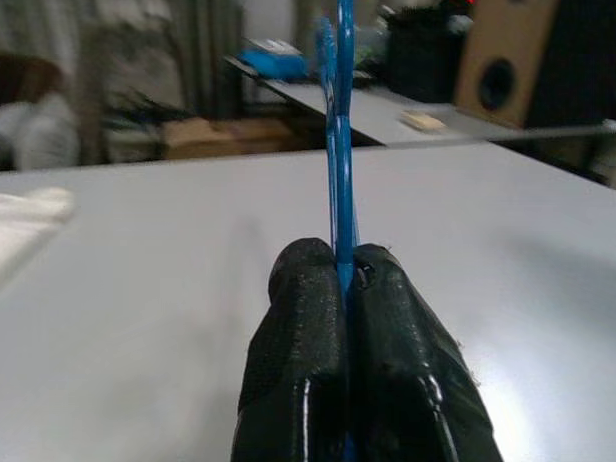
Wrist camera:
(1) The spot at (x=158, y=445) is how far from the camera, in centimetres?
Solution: I'd say 19.9 cm.
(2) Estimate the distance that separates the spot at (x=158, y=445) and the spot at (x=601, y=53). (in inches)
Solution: They're about 40.6 in apart.
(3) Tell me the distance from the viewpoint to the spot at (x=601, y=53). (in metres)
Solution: Somewhere near 0.825 m.
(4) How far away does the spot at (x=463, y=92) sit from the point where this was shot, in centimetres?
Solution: Looks like 96.7 cm.
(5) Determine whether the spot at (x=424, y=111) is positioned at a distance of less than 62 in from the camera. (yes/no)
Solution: yes
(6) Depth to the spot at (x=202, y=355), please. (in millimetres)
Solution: 250 mm from the camera.
